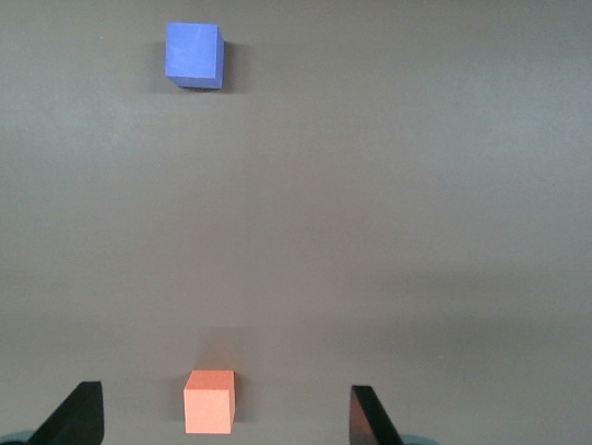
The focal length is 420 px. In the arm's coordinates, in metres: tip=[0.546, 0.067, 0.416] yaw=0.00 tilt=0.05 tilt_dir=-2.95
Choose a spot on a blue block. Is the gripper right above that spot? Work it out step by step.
Blue block: pixel (193, 45)
Spot straight below the gripper: (262, 245)
Gap right in the image: about -0.074 m
Gap up in the image: about 0.240 m
Image right, in the arm's axes = (cos(yaw), sin(yaw)) = (cos(0.00), sin(0.00)) = (1.000, 0.000)
Image up, in the arm's axes = (-sin(yaw), cos(yaw)) = (0.000, 1.000)
Move = gap right * image right + gap up * image up = -0.074 * (1.000, 0.000) + 0.240 * (0.000, 1.000) = (-0.074, 0.240) m
Target = tip + move = (0.546, 0.067) + (-0.074, 0.240) = (0.472, 0.307) m
Length of the move = sqrt((-0.074)^2 + 0.240^2) = 0.251 m
Lined up (within 0.02 m)? 0.251 >= 0.02, so no
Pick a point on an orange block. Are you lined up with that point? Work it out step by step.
Orange block: pixel (208, 395)
Spot straight below the gripper: (262, 245)
Gap right in the image: about -0.071 m
Gap up in the image: about -0.190 m
Image right, in the arm's axes = (cos(yaw), sin(yaw)) = (cos(0.00), sin(0.00)) = (1.000, 0.000)
Image up, in the arm's axes = (-sin(yaw), cos(yaw)) = (0.000, 1.000)
Move = gap right * image right + gap up * image up = -0.071 * (1.000, 0.000) + (-0.190) * (0.000, 1.000) = (-0.071, -0.190) m
Target = tip + move = (0.546, 0.067) + (-0.071, -0.190) = (0.475, -0.123) m
Length of the move = sqrt((-0.071)^2 + (-0.190)^2) = 0.203 m
Lined up (within 0.02 m)? 0.203 >= 0.02, so no
